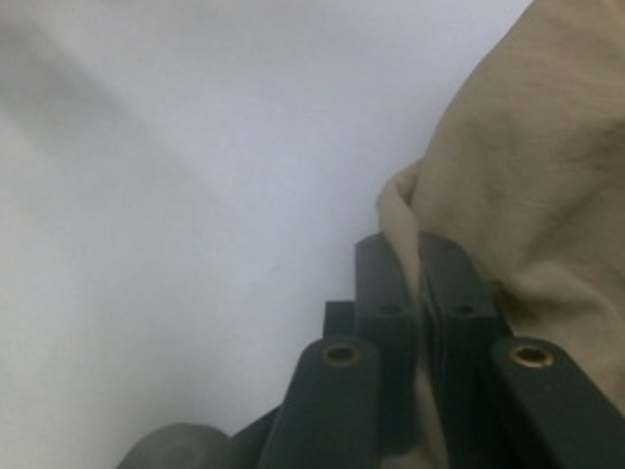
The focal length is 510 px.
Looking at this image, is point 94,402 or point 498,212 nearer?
point 498,212

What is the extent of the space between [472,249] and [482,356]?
0.02 metres

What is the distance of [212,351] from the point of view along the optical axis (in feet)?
0.38

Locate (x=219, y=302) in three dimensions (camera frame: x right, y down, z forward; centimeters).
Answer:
(-2.2, 1.6, 12.3)

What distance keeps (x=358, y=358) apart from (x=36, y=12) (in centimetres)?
20.1

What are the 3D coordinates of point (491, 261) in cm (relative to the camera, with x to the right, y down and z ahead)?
(3.1, 0.5, 8.5)

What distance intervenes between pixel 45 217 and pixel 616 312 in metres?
0.14

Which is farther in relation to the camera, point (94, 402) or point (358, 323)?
point (94, 402)

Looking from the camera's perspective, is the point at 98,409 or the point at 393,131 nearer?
the point at 98,409

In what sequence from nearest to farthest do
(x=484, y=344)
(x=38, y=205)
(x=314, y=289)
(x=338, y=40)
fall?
(x=484, y=344) < (x=314, y=289) < (x=38, y=205) < (x=338, y=40)

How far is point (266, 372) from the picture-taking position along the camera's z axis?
11.2cm

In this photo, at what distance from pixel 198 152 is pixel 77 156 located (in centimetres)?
3.6

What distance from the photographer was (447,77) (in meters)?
0.17

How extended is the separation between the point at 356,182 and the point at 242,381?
0.06 metres

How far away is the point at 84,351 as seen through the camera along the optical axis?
11.9 cm

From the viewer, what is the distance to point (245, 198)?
14.1cm

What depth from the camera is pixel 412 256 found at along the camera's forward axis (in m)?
0.09

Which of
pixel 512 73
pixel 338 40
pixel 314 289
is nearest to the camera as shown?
pixel 512 73

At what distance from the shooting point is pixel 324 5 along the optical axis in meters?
0.19

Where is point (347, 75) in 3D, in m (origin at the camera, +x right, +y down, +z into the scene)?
(0.012, -0.053, 0.169)

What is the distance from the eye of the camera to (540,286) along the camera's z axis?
0.264ft

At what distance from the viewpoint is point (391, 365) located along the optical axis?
7.5 cm
